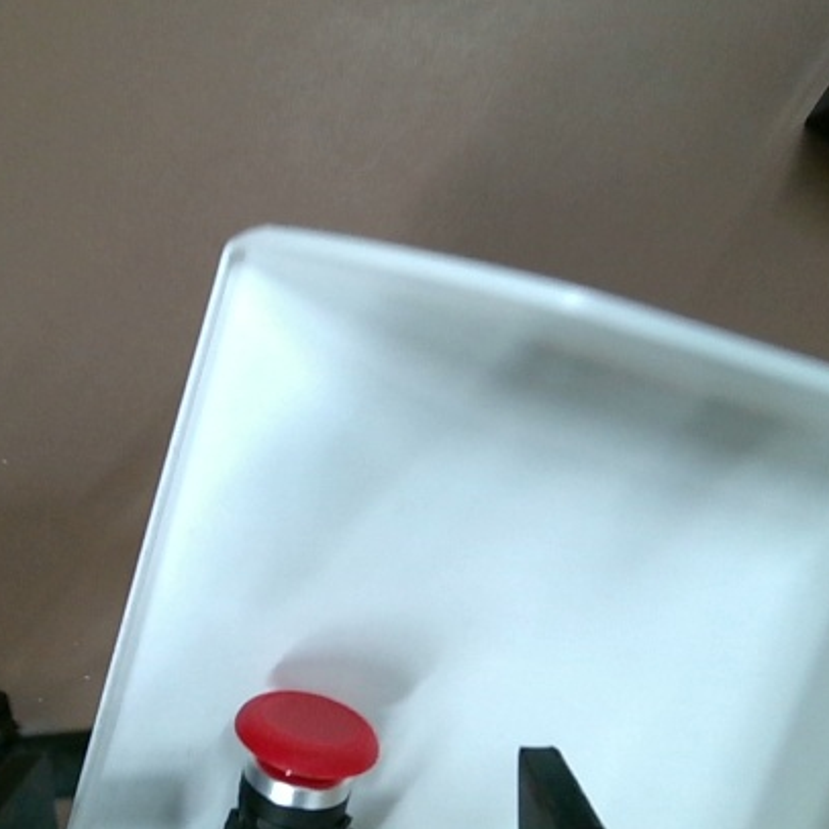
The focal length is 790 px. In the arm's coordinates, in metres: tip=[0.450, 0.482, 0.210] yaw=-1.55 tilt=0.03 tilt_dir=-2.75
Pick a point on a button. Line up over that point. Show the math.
Button: pixel (293, 799)
Going straight down, the gripper lands at: (296, 651)
Error right in the picture: about -0.001 m
Error up in the picture: about -0.028 m
Picture right, in the arm's axes = (cos(yaw), sin(yaw)) = (cos(-1.55), sin(-1.55)) = (0.021, -1.000)
Picture up, in the arm's axes = (-sin(yaw), cos(yaw)) = (1.000, 0.021)
Move = error right * picture right + error up * picture up = -0.001 * (0.021, -1.000) + (-0.028) * (1.000, 0.021) = (-0.028, 0.000) m
Goal = tip + move = (0.450, 0.482) + (-0.028, 0.000) = (0.422, 0.482) m
Length of the move = sqrt((-0.028)^2 + 0.000^2) = 0.028 m
Lined up before moving (within 0.02 m)? 0.028 >= 0.02, so no
